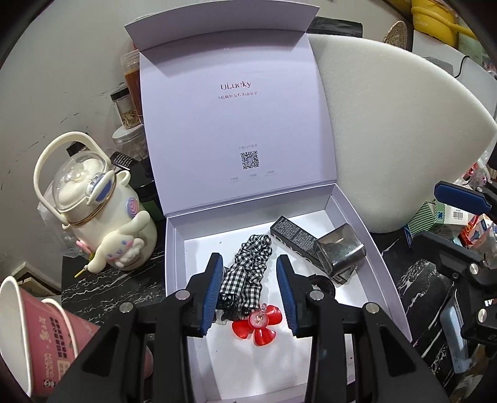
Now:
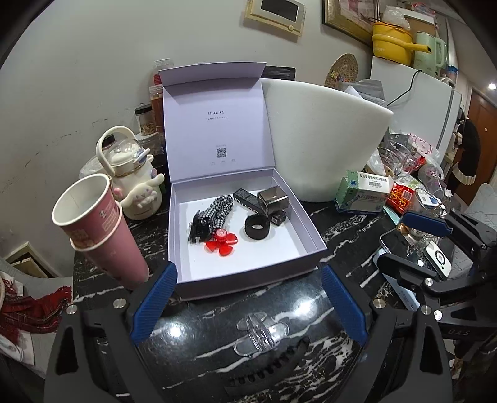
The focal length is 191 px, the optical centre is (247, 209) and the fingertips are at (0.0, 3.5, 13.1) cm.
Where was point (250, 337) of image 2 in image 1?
out of view
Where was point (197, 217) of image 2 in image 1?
[217, 293]
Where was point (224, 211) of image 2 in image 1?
[259, 267]
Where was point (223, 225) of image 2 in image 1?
[260, 297]
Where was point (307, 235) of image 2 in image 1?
[383, 303]
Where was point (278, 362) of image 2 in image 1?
out of view
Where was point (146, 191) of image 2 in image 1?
[123, 244]
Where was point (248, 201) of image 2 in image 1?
[297, 244]
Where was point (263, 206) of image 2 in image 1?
[322, 260]
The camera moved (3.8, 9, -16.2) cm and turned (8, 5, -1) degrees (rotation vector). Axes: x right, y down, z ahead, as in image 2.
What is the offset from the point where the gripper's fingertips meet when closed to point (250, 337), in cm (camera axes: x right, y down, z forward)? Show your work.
Match in image 1: out of view, so can't triangulate
Depth ≈ 21.5 cm
Right of the camera ≈ 0.4 cm
Down from the camera ≈ 17.1 cm
From the fingertips = (right, down, depth) - fingertips = (0.4, 17.1, 21.5) - (0.0, 3.5, 13.1) = (0.4, 13.6, 8.4) cm
Between the fingers? no
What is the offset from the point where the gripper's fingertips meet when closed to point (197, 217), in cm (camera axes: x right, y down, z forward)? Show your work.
Match in image 1: (217, 293)
Lens distortion: small
With the camera's turn undone = (217, 293) rotated by (-8, -5, 1) degrees = (195, 328)
Shift in y = 328 - 217 = 111 px
Pixels from centre = 328 - 209 = 119 px
Depth = (focal length * move down - pixels from centre * move ahead) / shift = (191 * 9 - 119 * (-16.2)) / 111 = (1719 - (-1927.8)) / 111 = 3646.8 / 111 = 32.9 cm
Right of the camera ≈ -8.8 cm
Down from the camera ≈ 1.3 cm
From the fingertips = (right, down, depth) - fingertips = (-8.8, 1.3, 32.9) - (0.0, 3.5, 13.1) = (-8.8, -2.2, 19.8) cm
Between the fingers? no
